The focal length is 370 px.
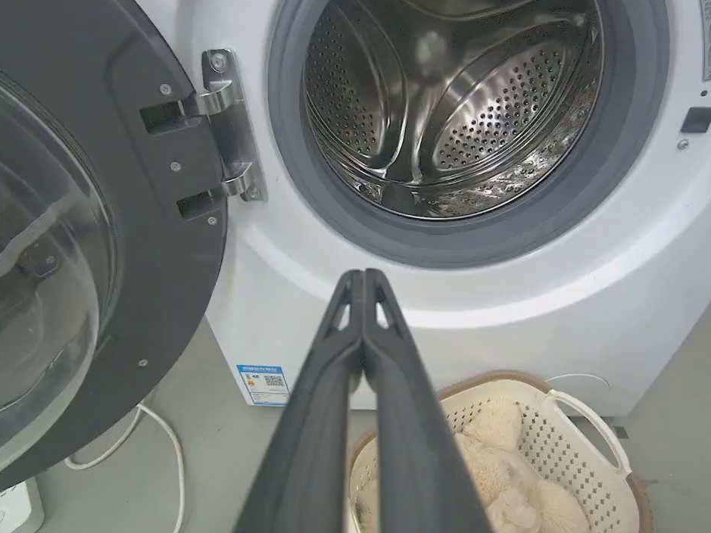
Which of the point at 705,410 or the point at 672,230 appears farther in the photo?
the point at 705,410

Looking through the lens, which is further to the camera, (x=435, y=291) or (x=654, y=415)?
(x=654, y=415)

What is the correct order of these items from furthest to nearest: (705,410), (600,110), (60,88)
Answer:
(705,410)
(600,110)
(60,88)

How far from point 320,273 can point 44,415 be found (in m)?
0.274

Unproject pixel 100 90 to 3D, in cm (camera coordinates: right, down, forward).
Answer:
(-17.1, -11.8, 24.7)

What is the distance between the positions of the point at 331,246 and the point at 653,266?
0.348 m

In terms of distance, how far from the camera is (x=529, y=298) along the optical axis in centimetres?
43.7

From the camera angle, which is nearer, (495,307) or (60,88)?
(60,88)

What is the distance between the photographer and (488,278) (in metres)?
0.427

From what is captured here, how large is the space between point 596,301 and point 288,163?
14.58 inches

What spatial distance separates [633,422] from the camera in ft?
1.881

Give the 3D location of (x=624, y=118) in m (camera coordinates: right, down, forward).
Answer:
(0.234, -0.129, 0.303)

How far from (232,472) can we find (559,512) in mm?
462

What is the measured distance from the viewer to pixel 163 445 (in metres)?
0.622

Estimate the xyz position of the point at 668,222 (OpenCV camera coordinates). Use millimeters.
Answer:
(312, -44, 347)

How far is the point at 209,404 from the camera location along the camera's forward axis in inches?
26.42

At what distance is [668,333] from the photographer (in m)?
0.427

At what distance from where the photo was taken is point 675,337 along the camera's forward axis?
16.88 inches

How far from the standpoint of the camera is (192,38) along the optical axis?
11.76 inches

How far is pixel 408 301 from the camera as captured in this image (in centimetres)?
46.2

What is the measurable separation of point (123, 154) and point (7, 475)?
30.4 centimetres

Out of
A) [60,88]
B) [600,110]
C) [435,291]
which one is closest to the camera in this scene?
[60,88]

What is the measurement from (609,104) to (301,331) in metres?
0.424
